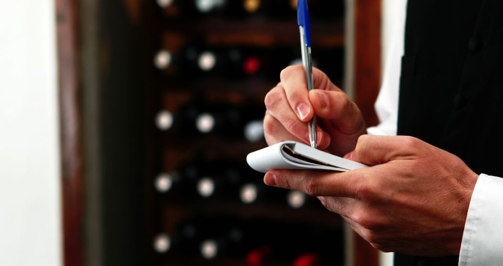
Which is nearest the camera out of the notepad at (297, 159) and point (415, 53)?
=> notepad at (297, 159)
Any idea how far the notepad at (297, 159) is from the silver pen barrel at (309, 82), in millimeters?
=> 95
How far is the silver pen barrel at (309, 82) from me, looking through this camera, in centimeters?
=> 57.0
